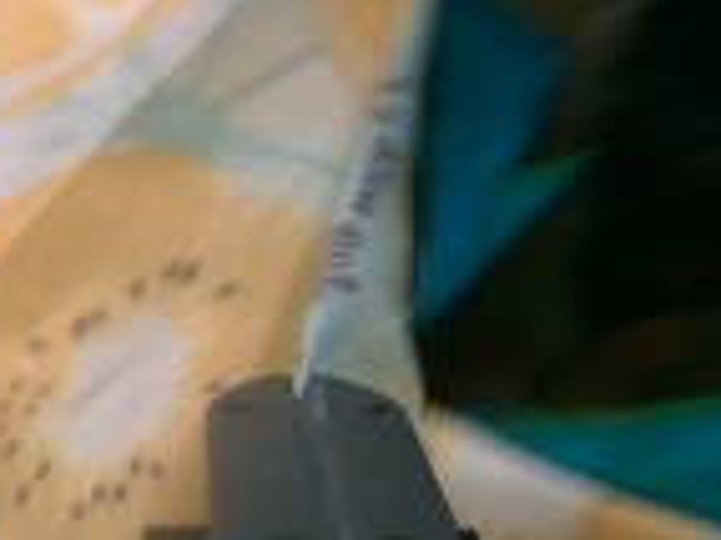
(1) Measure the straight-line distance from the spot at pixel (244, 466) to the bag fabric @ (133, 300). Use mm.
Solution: 29 mm
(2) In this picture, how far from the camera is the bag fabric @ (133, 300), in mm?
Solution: 112 mm
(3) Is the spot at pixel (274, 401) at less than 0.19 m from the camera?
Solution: yes
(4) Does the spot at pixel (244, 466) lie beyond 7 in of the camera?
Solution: no
